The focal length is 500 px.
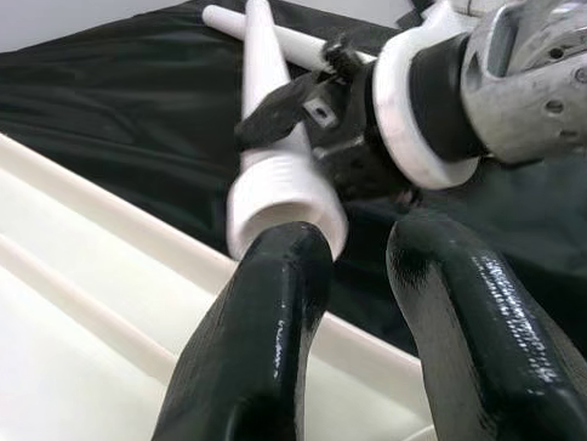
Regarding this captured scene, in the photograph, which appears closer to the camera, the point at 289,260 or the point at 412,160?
the point at 289,260

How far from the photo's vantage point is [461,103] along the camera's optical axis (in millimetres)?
181

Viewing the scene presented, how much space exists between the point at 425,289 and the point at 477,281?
1.3 centimetres

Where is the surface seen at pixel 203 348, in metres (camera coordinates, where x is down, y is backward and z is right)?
(0.017, -0.066, -0.012)

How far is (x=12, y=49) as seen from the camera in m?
0.544

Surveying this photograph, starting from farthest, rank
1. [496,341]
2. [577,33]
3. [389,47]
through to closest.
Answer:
1. [389,47]
2. [577,33]
3. [496,341]

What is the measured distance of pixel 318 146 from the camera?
0.742 ft

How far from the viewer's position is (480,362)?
6.0cm

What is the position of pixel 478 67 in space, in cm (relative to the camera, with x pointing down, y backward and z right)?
(-5.5, -17.3, 6.7)

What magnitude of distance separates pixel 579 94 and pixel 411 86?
6.1 cm

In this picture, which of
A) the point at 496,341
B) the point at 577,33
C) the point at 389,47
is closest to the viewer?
the point at 496,341

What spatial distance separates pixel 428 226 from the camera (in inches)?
3.39

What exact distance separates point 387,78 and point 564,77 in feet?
0.214

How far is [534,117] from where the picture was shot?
0.167m

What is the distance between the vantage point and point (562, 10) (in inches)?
6.04

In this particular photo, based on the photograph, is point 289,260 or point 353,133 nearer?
point 289,260

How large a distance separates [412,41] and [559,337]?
0.171 meters

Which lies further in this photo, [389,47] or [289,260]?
[389,47]

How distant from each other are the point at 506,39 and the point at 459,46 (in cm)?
1.7

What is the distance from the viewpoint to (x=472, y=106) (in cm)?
17.7

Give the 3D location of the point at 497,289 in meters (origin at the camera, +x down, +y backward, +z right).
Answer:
(0.009, -0.066, 0.028)

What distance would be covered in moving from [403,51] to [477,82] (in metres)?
0.040

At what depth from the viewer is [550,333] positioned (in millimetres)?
62
